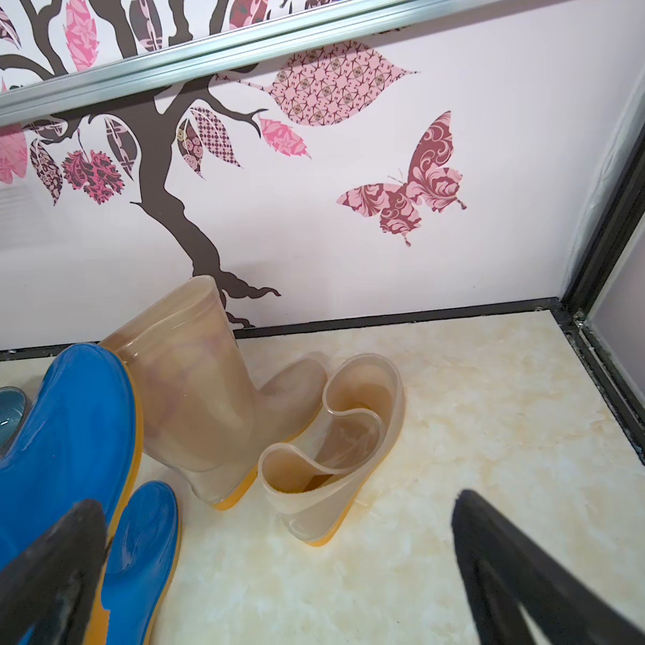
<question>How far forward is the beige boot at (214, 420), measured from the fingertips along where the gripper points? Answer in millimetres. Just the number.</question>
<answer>244</answer>
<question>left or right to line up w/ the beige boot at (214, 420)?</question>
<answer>left</answer>
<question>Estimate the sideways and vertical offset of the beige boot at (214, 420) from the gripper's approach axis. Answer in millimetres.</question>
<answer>74 to the left, 192 down</answer>
